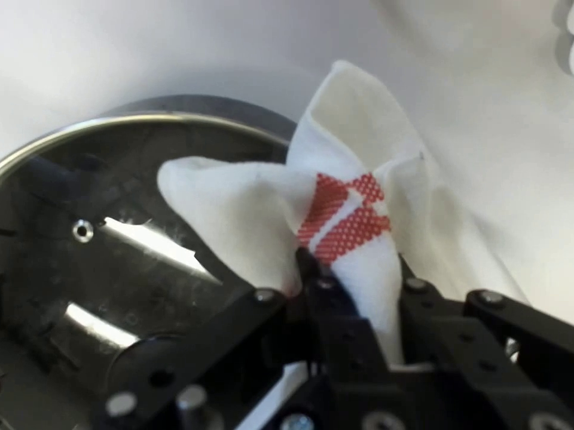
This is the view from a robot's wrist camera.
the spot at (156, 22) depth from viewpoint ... 10.4 inches
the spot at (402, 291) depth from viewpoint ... 5.1 inches
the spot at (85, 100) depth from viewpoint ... 11.1 inches
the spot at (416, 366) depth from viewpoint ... 4.0 inches
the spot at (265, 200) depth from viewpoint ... 6.0 inches
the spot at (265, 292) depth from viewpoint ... 4.7 inches
